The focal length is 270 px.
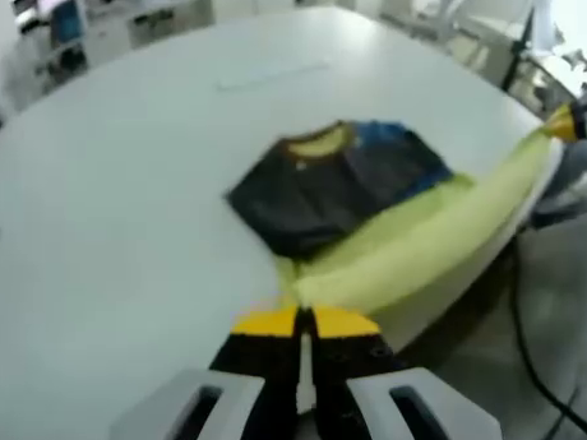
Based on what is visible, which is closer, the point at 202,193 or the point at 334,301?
the point at 334,301

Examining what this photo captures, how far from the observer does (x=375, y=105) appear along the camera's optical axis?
1.605ft

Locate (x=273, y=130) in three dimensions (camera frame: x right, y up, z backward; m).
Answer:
(-0.034, 0.151, -0.444)

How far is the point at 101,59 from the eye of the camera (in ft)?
4.909

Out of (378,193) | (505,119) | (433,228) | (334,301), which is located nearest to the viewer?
(334,301)

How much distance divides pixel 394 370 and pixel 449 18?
8.139 feet

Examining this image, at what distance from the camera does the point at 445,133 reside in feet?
1.454

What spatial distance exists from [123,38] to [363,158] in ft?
7.561

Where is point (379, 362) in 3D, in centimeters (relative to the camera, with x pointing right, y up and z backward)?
(2.6, -4.6, -7.4)

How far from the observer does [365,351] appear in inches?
3.20

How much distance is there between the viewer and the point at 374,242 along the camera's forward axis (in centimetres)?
31.4

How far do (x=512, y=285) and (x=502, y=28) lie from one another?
2481mm

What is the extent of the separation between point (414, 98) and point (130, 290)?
625 millimetres

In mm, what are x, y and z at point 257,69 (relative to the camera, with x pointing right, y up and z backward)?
(-91, 362, -582)

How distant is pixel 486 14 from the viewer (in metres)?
2.536

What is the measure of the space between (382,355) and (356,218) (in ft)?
0.877

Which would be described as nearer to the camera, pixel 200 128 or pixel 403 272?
pixel 403 272

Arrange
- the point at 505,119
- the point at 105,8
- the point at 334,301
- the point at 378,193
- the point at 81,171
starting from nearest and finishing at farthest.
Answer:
1. the point at 334,301
2. the point at 378,193
3. the point at 81,171
4. the point at 505,119
5. the point at 105,8

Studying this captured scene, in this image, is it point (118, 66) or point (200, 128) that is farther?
point (118, 66)

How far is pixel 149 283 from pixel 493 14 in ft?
16.849

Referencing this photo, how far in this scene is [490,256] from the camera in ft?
0.978

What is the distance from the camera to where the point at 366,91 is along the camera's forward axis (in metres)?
0.522

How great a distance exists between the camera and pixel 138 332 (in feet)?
0.849
